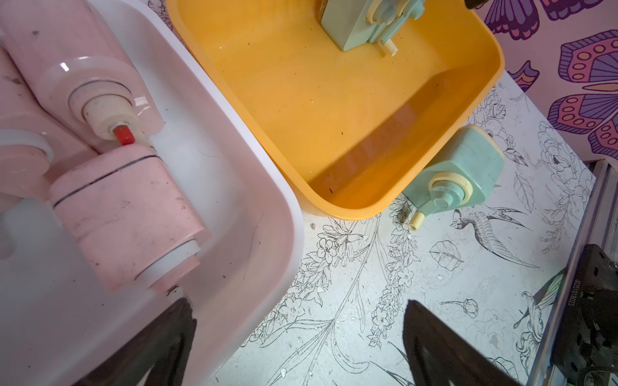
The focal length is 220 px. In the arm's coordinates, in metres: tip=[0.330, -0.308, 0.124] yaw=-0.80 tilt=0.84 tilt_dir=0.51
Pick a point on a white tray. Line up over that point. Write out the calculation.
White tray: pixel (65, 323)
Going straight down, the gripper lands at: (280, 299)
Error right in the image ≈ -0.140 m
Error up in the image ≈ -0.018 m
Image right, in the arm's axes = (cos(yaw), sin(yaw)) = (cos(-0.80), sin(-0.80)) = (0.697, -0.717)
Image up, in the arm's axes = (-sin(yaw), cos(yaw)) = (0.717, 0.697)
Move = error right * image right + error up * image up = -0.140 * (0.697, -0.717) + (-0.018) * (0.717, 0.697) = (-0.110, 0.088) m
New position = tip + move = (0.330, -0.308) + (-0.110, 0.088) = (0.220, -0.220) m
Length of the move = sqrt((-0.110)^2 + 0.088^2) = 0.141 m
Lined up before moving (within 0.02 m)? 0.141 >= 0.02, so no
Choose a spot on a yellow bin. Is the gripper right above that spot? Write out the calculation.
Yellow bin: pixel (351, 117)
Going straight down, the gripper lands at: (280, 299)
Error right in the image ≈ 0.096 m
Error up in the image ≈ 0.183 m
Image right, in the arm's axes = (cos(yaw), sin(yaw)) = (cos(-0.80), sin(-0.80)) = (0.697, -0.717)
Image up, in the arm's axes = (-sin(yaw), cos(yaw)) = (0.717, 0.697)
Move = error right * image right + error up * image up = 0.096 * (0.697, -0.717) + 0.183 * (0.717, 0.697) = (0.198, 0.059) m
New position = tip + move = (0.330, -0.308) + (0.198, 0.059) = (0.528, -0.249) m
Length of the move = sqrt(0.198^2 + 0.059^2) = 0.207 m
Lined up (within 0.02 m)? 0.207 >= 0.02, so no
